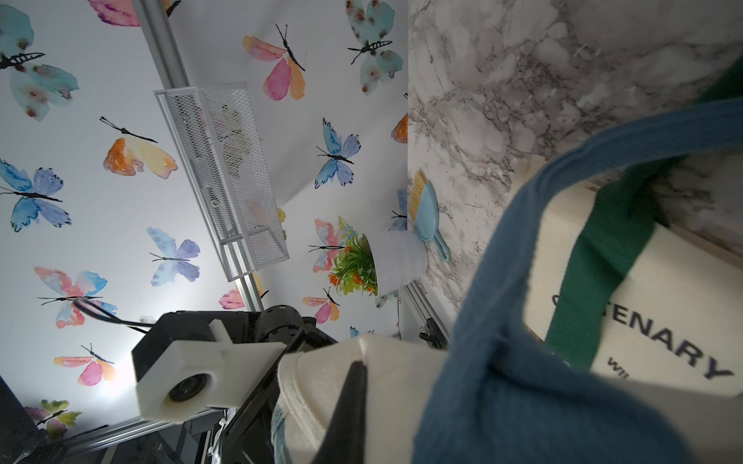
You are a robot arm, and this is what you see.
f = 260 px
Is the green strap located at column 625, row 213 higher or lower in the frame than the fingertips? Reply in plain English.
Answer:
The green strap located at column 625, row 213 is higher in the frame.
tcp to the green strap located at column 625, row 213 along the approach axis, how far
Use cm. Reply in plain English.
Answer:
Looking down the gripper's axis, the fingertips are behind the green strap located at column 625, row 213 by 9.7cm.
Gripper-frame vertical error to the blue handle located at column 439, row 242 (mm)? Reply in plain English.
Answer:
The up/down move of the end effector in its own frame that lines it up with the blue handle located at column 439, row 242 is 132mm down.
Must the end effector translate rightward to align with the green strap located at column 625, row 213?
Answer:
Yes
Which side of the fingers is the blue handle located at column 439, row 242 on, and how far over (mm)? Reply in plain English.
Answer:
In the left-right direction, the blue handle located at column 439, row 242 is displaced from the claw by 112mm right.
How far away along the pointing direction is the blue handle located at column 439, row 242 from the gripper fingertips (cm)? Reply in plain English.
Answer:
In the pointing direction, the distance still to close between the jaws and the blue handle located at column 439, row 242 is 33.5cm.
